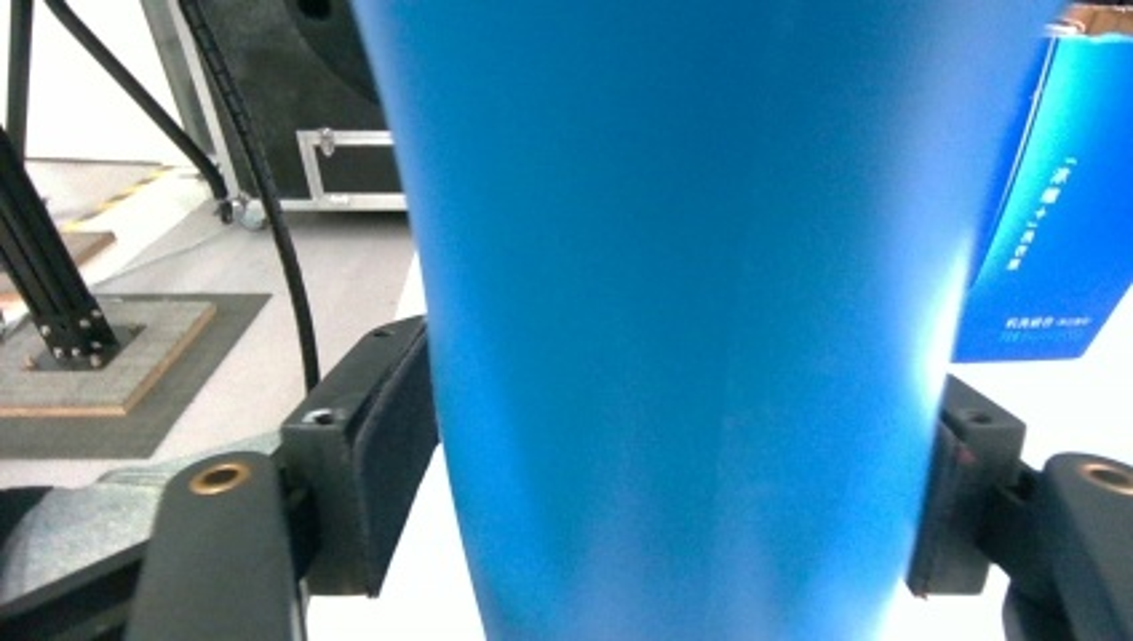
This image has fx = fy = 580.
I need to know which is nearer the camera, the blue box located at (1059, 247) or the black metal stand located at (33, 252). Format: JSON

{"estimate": "blue box"}

